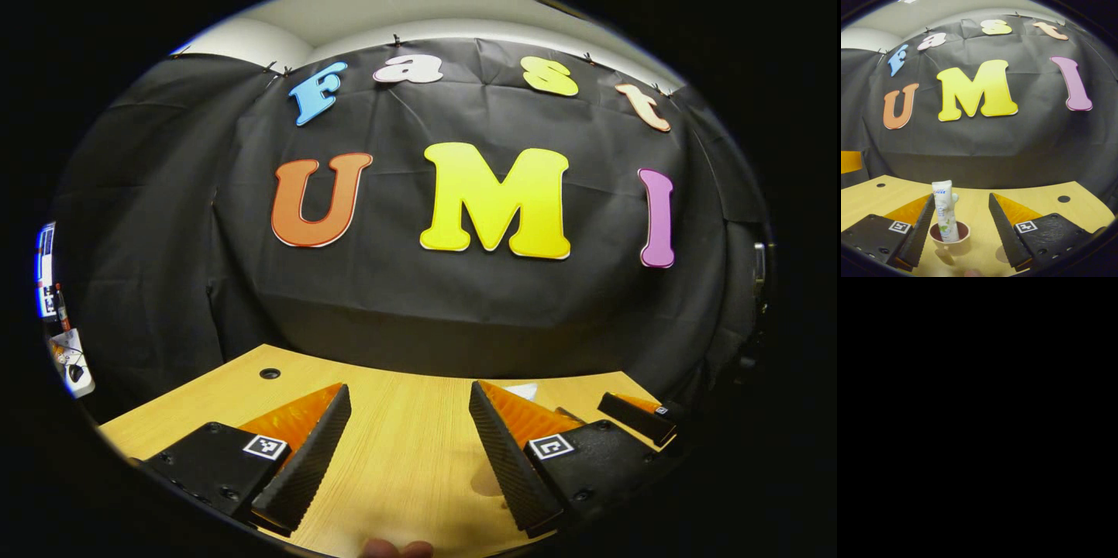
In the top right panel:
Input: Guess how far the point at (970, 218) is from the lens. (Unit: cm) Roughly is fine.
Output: Approx. 29 centimeters
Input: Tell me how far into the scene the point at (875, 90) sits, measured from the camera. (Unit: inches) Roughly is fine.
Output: Approx. 25 inches
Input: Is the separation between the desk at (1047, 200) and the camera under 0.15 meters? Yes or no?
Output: No
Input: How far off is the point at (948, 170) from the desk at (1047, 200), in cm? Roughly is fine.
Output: Approx. 43 centimeters
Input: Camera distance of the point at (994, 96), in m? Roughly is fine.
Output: Approx. 0.49 meters
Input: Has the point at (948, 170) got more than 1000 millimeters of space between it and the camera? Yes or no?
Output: No
